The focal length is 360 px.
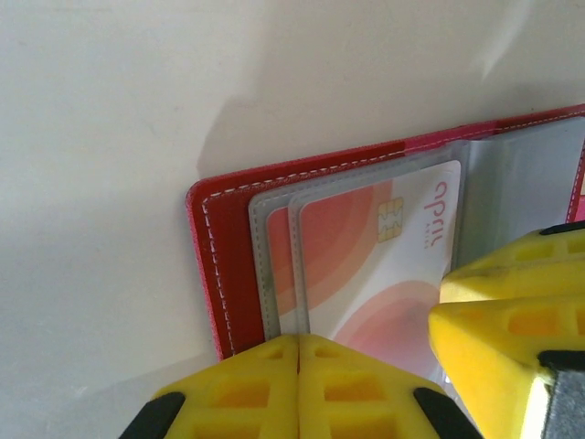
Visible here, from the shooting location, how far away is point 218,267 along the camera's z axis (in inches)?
3.08

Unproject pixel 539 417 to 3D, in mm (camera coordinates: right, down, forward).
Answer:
(48, 39, 70)

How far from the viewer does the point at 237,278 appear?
0.267 ft

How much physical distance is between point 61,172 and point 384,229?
0.08 metres

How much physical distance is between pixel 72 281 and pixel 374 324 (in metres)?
0.08

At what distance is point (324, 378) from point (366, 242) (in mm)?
39

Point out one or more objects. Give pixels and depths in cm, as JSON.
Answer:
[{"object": "white credit card", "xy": [366, 248], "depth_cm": 9.7}]

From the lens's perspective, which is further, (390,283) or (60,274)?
(390,283)

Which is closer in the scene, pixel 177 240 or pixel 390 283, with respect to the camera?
pixel 177 240

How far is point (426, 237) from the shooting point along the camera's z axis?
0.11m

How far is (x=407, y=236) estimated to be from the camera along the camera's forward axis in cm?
10.5

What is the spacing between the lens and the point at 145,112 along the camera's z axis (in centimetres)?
6.6

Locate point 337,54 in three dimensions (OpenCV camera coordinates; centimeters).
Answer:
(1.0, -3.8, 8.2)

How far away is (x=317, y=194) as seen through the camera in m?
0.09

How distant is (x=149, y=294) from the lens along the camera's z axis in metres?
0.08

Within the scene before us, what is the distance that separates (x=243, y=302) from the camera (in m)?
0.08

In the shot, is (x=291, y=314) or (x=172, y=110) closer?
(x=172, y=110)

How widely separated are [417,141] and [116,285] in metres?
0.08
